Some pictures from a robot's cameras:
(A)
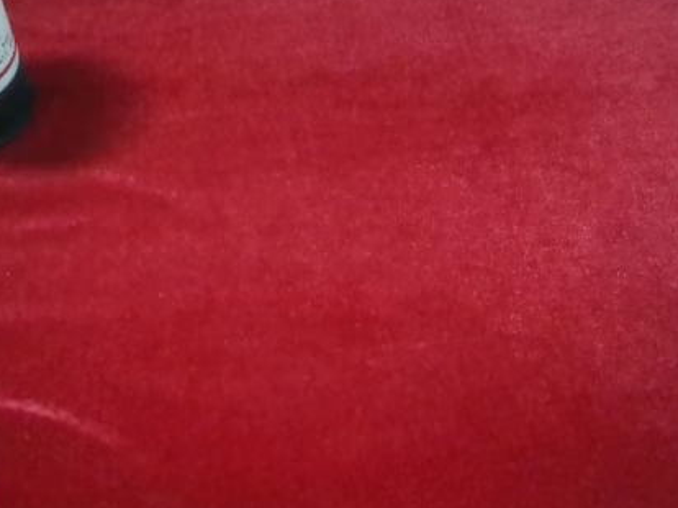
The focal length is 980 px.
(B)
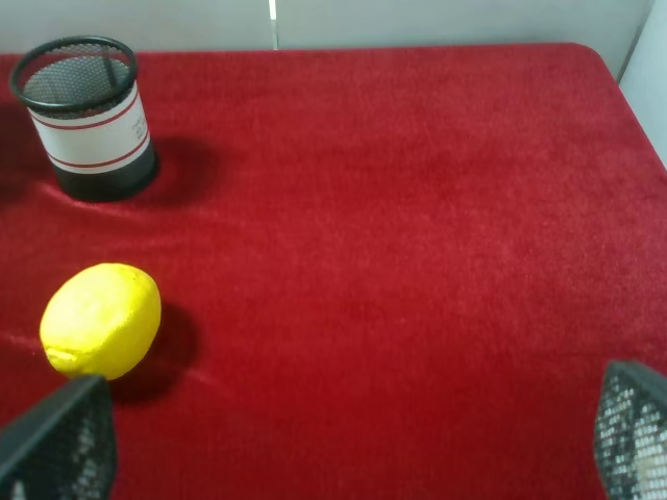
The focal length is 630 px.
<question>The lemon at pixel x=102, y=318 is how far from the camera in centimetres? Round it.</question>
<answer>37</answer>
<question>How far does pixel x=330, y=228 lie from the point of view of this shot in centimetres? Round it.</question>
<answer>48</answer>
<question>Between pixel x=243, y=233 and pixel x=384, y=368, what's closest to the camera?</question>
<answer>pixel x=384, y=368</answer>
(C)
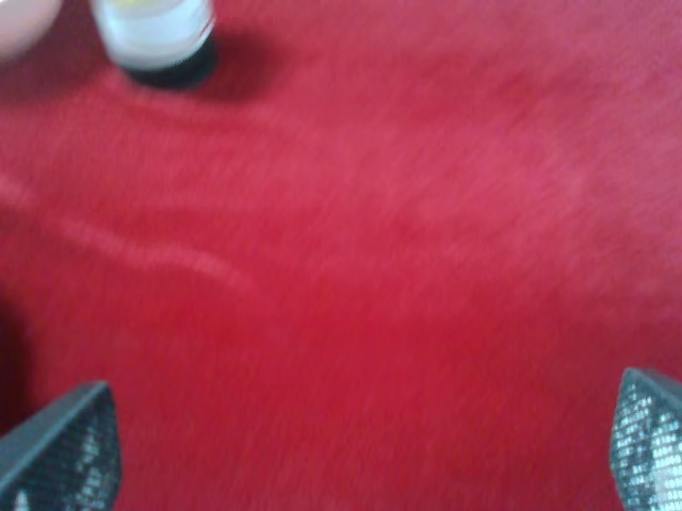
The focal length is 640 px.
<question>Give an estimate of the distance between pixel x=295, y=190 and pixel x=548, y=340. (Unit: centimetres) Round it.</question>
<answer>20</answer>
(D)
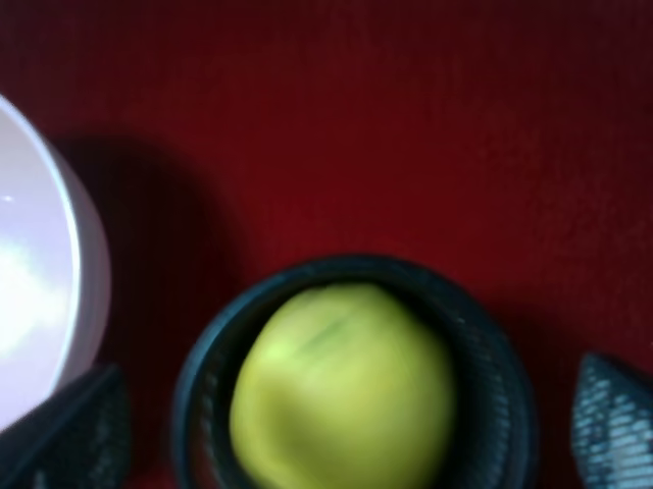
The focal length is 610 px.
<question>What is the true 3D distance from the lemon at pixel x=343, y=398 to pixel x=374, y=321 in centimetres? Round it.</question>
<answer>2</answer>
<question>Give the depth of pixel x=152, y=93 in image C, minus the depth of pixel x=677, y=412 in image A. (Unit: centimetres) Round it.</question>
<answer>10</answer>
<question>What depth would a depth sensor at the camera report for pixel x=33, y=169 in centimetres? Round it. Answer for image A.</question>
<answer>50</answer>
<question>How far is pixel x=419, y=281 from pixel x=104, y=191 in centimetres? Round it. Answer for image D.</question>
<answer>16</answer>
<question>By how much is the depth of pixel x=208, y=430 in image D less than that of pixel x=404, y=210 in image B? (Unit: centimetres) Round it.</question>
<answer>34</answer>
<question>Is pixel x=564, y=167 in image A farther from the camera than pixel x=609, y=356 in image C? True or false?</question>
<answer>true</answer>
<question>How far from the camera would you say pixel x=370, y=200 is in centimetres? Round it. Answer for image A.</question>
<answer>48</answer>
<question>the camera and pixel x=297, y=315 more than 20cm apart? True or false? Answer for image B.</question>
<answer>true</answer>
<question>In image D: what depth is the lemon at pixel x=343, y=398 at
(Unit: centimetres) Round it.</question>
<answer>15</answer>
